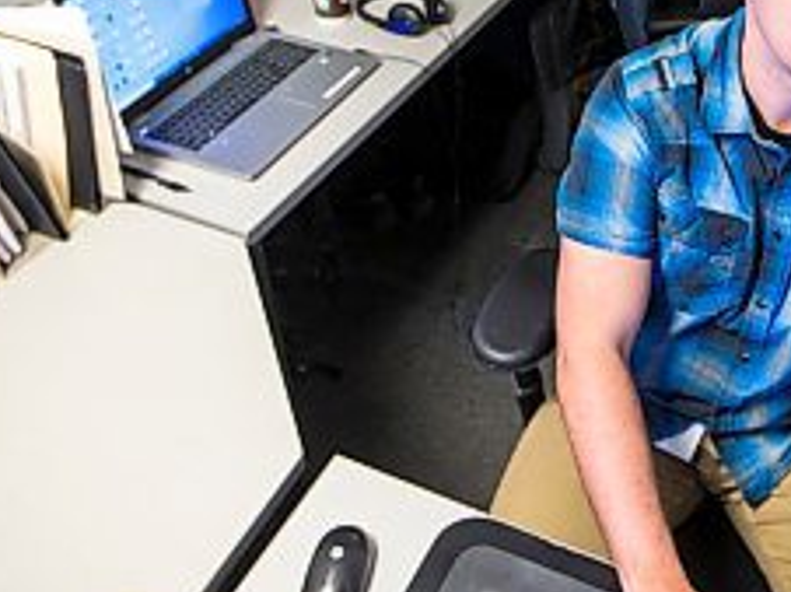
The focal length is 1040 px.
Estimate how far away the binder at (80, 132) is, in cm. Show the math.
Edges: (70, 55), (87, 211)
Actual size: about 21.3 cm
Apparent size = sqrt((87 - 70)^2 + (211 - 55)^2) = 157 px
Depth = focal length * actual size / apparent size = 1040 * 21.3 / 157 = 141.1 cm
